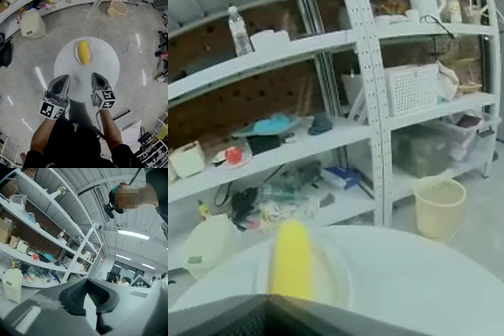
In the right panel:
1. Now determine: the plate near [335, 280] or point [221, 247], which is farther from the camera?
point [221, 247]
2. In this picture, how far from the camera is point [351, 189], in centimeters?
131.9 cm
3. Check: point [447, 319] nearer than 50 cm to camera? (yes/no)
yes
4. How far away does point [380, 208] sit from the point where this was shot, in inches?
48.0 in
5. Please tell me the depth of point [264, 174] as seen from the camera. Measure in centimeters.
145.6 cm
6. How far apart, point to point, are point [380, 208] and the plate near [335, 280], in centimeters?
99.8 cm
